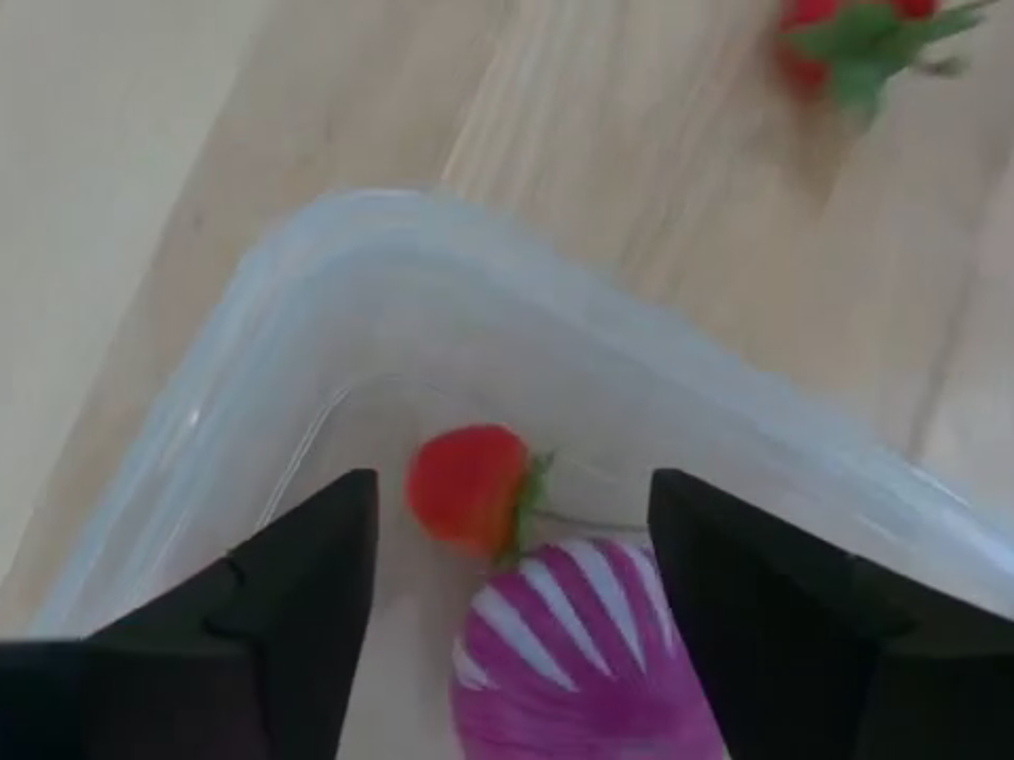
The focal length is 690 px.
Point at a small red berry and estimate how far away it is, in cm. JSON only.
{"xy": [472, 486], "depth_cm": 14.5}
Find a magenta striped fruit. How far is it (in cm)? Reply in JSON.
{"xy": [590, 642], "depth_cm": 12.0}
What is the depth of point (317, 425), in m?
0.149
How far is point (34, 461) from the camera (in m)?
0.138
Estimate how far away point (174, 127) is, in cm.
14.5
